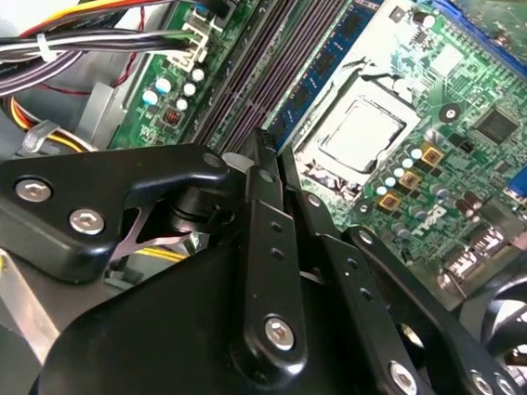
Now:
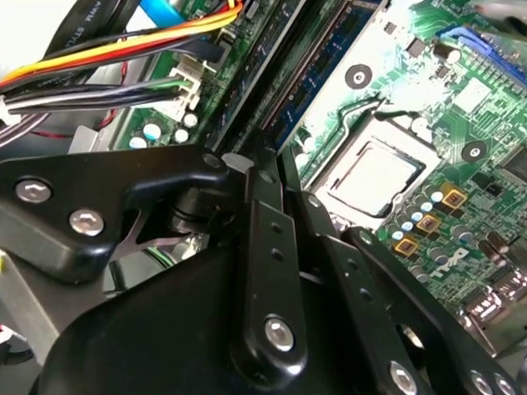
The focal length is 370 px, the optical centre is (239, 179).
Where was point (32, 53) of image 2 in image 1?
hidden
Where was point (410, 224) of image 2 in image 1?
[393, 180]
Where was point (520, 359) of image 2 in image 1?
[487, 298]
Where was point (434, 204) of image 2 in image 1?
[414, 161]
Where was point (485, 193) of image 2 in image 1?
[460, 153]
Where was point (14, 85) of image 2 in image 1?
[54, 26]
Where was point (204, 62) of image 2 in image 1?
[212, 20]
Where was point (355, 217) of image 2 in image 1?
[344, 173]
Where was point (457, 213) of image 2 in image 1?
[436, 172]
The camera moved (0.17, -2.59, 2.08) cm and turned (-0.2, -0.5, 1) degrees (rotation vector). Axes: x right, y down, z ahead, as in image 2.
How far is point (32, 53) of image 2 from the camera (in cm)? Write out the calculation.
In image 1: hidden, so can't triangulate
Depth: about 17.0 cm
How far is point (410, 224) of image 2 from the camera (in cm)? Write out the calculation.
In image 1: (393, 180)
Lens distortion: small
Without the rotation = (393, 180) rotated by (0.2, 0.5, -1) degrees = (397, 176)
Parallax in y = 176 - 224 = -48 px
Pixels from centre = 176 - 179 = -3 px
Depth = (focal length * move down - pixels from centre * move ahead) / parallax = (370 * (-2.59) - (-3) * 2.08) / (-48) = (-958.3 - (-6.24)) / (-48) = -952.06 / (-48) = 19.8 cm
